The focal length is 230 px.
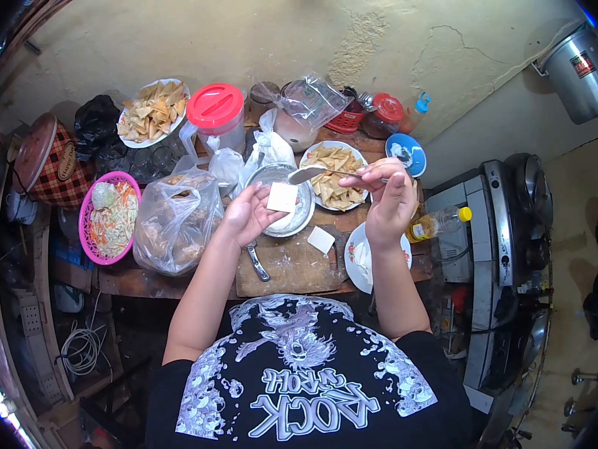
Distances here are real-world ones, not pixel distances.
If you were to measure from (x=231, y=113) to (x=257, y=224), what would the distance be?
0.832ft

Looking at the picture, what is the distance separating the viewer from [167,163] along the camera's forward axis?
565 mm

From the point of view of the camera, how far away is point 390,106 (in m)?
0.592

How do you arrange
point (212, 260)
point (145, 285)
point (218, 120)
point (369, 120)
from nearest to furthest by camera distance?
point (212, 260)
point (218, 120)
point (145, 285)
point (369, 120)

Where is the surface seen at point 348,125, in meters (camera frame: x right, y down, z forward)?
(0.155, -0.310, 0.663)

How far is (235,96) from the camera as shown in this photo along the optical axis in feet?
1.416

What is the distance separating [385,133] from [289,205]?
0.475m

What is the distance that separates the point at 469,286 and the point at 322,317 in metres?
1.569

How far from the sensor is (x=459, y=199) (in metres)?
1.196

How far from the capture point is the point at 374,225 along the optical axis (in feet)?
0.849

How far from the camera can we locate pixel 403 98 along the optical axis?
2.062 feet

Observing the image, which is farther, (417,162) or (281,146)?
(417,162)

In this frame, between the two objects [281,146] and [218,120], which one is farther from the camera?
[281,146]

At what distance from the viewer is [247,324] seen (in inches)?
12.40

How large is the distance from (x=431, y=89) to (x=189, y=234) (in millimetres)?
807

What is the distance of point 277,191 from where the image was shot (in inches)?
16.50

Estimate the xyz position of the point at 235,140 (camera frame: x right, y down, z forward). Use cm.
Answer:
(-16.3, -21.7, 55.3)

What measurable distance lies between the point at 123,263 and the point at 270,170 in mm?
519

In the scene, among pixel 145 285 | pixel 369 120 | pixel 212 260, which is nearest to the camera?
pixel 212 260

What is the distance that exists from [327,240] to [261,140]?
1.008 feet

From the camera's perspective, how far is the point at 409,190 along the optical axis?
0.781 ft

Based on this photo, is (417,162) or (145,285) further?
(417,162)

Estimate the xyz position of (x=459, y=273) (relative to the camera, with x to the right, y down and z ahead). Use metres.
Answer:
(1.168, 0.352, 1.350)
